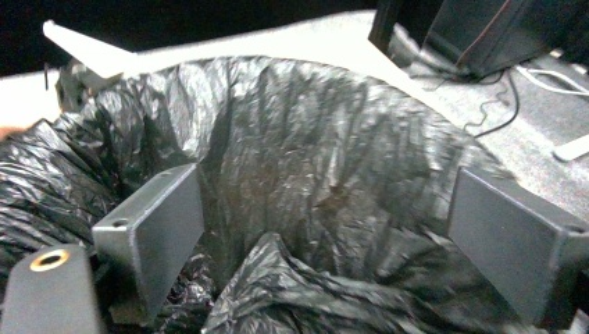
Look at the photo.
From where the camera stands, is the point at column 363, row 59 or the point at column 535, row 32 closer?
Answer:
the point at column 363, row 59
From where the camera stands, is the point at column 416, row 89 or the point at column 542, row 42 closer?
Answer:
the point at column 416, row 89
So how far away from us is the point at column 509, row 50 in this picture?
Answer:
1.45 m
Looking at this photo, what's the depth of the point at column 506, row 121?
Answer:
1.41 m
Estimate, in the real 3D scene, the distance from the point at column 528, row 77 to the point at column 363, row 59.
Answer:
1.50 m
Work out how far the point at column 509, row 50 is from the point at column 416, row 89.
Answer:
1.23 m
